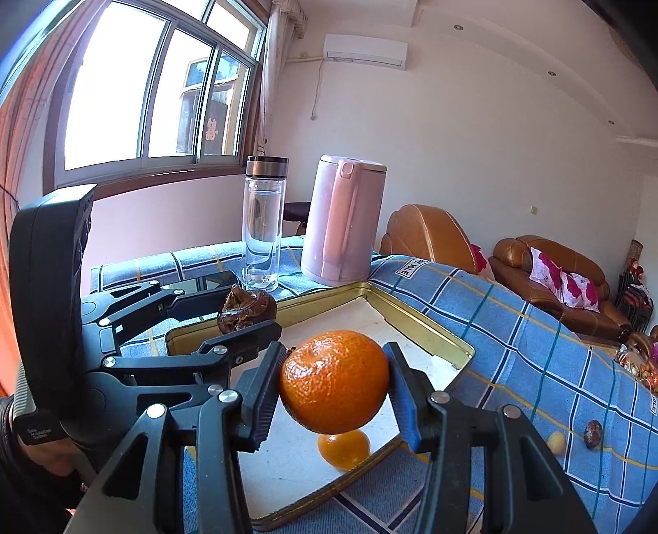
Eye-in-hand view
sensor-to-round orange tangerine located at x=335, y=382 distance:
8 centimetres.
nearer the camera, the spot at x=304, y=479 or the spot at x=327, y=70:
The spot at x=304, y=479.
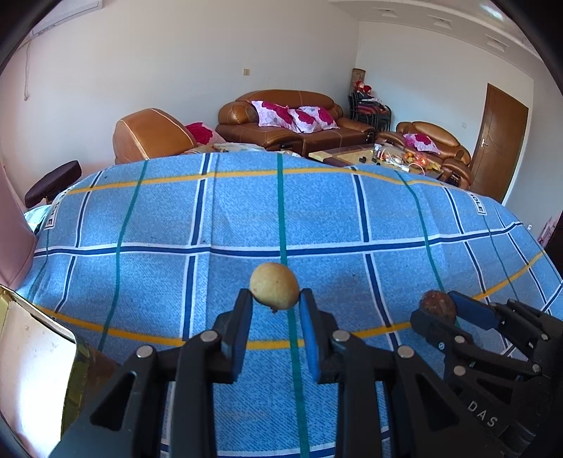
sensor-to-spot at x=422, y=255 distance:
18 centimetres.
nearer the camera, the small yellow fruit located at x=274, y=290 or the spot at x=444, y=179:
The small yellow fruit located at x=274, y=290.
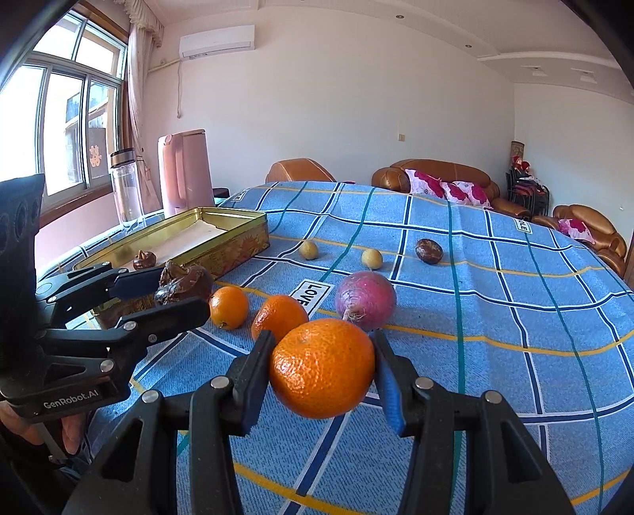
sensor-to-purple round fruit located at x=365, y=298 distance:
18 centimetres.
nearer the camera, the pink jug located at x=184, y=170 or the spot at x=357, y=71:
The pink jug located at x=184, y=170.
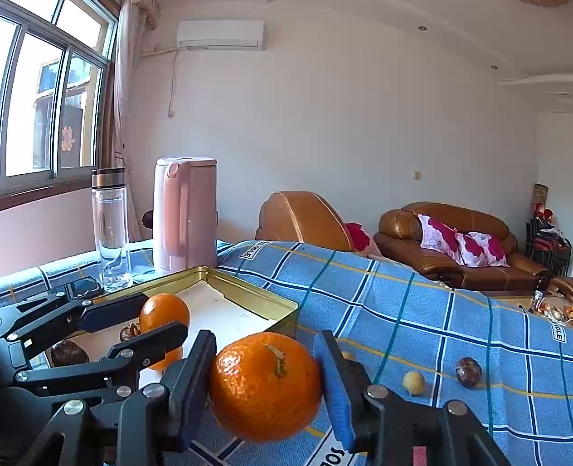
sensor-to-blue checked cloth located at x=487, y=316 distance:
34 centimetres.
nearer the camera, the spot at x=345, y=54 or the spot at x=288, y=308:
The spot at x=288, y=308.
